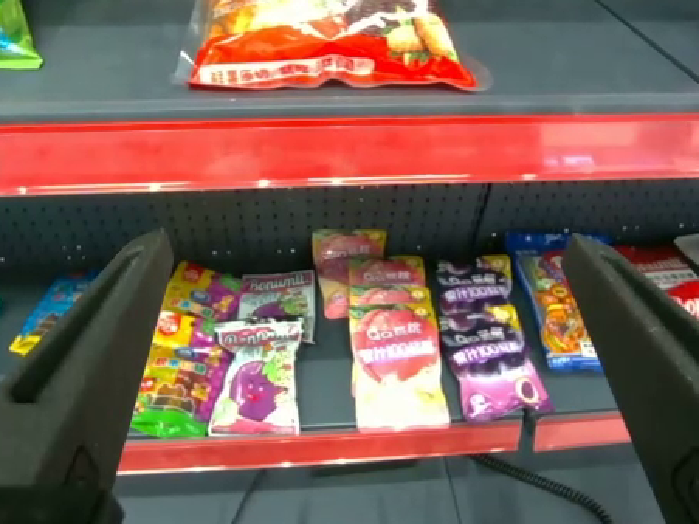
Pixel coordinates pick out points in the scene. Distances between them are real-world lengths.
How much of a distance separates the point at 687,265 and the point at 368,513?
669mm

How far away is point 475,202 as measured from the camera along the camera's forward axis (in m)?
0.763

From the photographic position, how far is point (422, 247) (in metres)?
0.809

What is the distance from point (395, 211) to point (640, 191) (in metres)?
0.375

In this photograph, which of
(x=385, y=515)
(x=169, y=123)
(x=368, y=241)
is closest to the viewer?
(x=169, y=123)

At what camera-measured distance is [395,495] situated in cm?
93.6

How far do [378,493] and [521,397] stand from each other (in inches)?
16.85

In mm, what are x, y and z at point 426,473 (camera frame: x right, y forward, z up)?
(146, 965, -401)

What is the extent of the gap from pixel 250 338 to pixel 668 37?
52.2 centimetres

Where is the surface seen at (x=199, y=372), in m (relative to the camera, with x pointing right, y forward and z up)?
(-0.189, 0.633, -0.140)

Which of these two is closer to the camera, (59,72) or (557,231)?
(59,72)

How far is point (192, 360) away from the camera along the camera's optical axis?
647 millimetres

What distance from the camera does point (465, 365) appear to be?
661 mm

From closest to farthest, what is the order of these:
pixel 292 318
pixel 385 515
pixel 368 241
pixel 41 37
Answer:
pixel 41 37 → pixel 292 318 → pixel 368 241 → pixel 385 515

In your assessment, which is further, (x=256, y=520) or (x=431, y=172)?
(x=256, y=520)

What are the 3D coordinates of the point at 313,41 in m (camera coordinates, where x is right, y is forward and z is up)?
(-0.022, 0.315, 0.135)

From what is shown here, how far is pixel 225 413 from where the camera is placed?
0.595m

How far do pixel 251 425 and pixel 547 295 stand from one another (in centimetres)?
43.6

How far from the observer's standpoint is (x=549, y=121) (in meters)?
0.314

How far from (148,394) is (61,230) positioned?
31.0 cm

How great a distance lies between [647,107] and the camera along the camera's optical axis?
1.055ft

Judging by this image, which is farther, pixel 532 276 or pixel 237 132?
pixel 532 276

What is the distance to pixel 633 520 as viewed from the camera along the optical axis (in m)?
0.945
